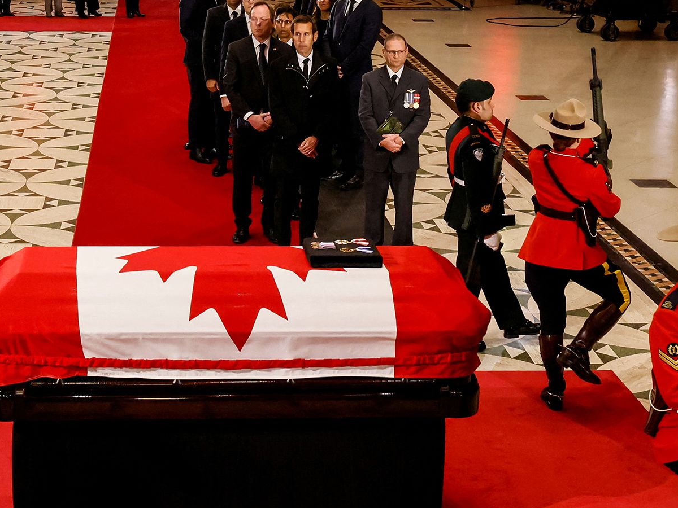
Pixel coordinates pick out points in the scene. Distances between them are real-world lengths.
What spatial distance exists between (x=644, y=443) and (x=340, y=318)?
1885 mm

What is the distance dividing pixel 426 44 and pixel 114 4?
5804 mm

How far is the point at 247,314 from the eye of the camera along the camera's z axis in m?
5.01

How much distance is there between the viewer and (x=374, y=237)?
8120 mm

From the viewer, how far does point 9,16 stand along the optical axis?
63.0ft

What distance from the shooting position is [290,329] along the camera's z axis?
5018mm

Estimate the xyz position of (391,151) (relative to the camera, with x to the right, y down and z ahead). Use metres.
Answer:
(0.28, -0.56, 7.80)

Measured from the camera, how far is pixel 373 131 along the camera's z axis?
7.86 m

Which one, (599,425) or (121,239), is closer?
(599,425)

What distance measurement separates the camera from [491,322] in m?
8.06

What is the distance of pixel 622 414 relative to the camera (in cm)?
657

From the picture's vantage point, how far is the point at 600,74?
1575cm

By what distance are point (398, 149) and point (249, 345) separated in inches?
118

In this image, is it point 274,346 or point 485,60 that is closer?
point 274,346

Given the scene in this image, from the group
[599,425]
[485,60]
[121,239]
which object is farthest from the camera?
[485,60]

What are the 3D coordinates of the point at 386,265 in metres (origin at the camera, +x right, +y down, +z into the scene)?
(0.17, 0.04, 5.34)

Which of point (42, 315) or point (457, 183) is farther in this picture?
point (457, 183)

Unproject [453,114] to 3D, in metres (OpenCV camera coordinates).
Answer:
(1.05, -1.28, 13.30)

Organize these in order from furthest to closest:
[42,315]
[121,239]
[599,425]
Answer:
[121,239] > [599,425] > [42,315]

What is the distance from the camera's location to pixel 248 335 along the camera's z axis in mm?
4989

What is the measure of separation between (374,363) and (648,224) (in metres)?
4.93

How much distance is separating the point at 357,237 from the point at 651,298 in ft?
6.35

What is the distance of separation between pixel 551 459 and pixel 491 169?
1.56 metres
